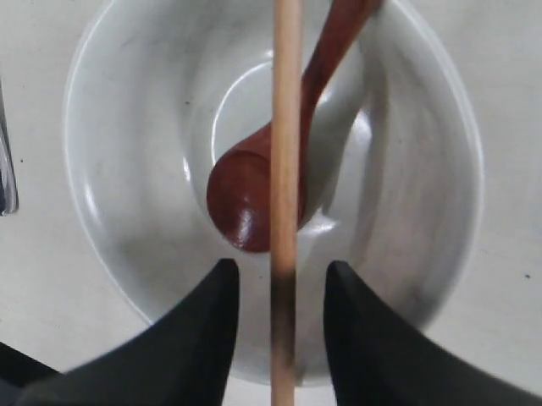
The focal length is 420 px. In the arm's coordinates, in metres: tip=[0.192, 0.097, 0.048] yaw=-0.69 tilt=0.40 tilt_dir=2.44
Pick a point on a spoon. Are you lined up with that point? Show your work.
Spoon: at (246, 199)
Spot straight below the gripper: (324, 229)
Error right in the image: about -0.025 m
Error up in the image: about 0.016 m
Image right, in the arm's axes = (cos(yaw), sin(yaw)) = (cos(-0.69), sin(-0.69)) = (0.771, -0.637)
Image up, in the arm's axes = (-sin(yaw), cos(yaw)) = (0.637, 0.771)
Move = error right * image right + error up * image up = -0.025 * (0.771, -0.637) + 0.016 * (0.637, 0.771) = (-0.009, 0.028) m
Goal = tip + move = (0.192, 0.097) + (-0.009, 0.028) = (0.183, 0.125) m
Distance to move = sqrt((-0.009)^2 + 0.028^2) = 0.029 m
Lined up (within 0.02 m)? 0.029 >= 0.02, so no
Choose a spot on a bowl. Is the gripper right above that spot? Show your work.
Bowl: at (127, 169)
Spot straight below the gripper: (324, 229)
Error right in the image: about -0.070 m
Error up in the image: about 0.023 m
Image right, in the arm's axes = (cos(yaw), sin(yaw)) = (cos(-0.69), sin(-0.69)) = (0.771, -0.637)
Image up, in the arm's axes = (-sin(yaw), cos(yaw)) = (0.637, 0.771)
Move = error right * image right + error up * image up = -0.070 * (0.771, -0.637) + 0.023 * (0.637, 0.771) = (-0.039, 0.062) m
Goal = tip + move = (0.192, 0.097) + (-0.039, 0.062) = (0.153, 0.159) m
Distance to move = sqrt((-0.039)^2 + 0.062^2) = 0.073 m
Lined up (within 0.02 m)? 0.073 >= 0.02, so no
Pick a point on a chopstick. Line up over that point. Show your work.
Chopstick: at (286, 127)
Spot straight below the gripper: (324, 229)
Error right in the image: about 0.003 m
Error up in the image: about 0.053 m
Image right, in the arm's axes = (cos(yaw), sin(yaw)) = (cos(-0.69), sin(-0.69)) = (0.771, -0.637)
Image up, in the arm's axes = (-sin(yaw), cos(yaw)) = (0.637, 0.771)
Move = error right * image right + error up * image up = 0.003 * (0.771, -0.637) + 0.053 * (0.637, 0.771) = (0.036, 0.039) m
Goal = tip + move = (0.192, 0.097) + (0.036, 0.039) = (0.228, 0.136) m
Distance to move = sqrt(0.036^2 + 0.039^2) = 0.053 m
Lined up before moving (within 0.02 m)? 0.053 >= 0.02, so no
